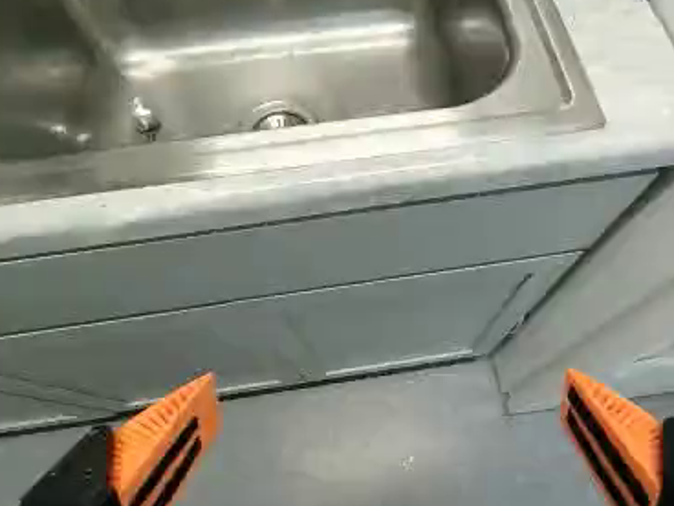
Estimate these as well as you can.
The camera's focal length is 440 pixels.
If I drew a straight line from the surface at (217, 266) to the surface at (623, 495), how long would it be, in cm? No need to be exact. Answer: They're about 40 cm apart.
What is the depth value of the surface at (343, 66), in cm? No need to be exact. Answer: Depth: 71 cm.
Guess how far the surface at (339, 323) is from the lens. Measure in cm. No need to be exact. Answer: 69 cm or so.
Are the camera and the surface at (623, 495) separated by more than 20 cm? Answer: no
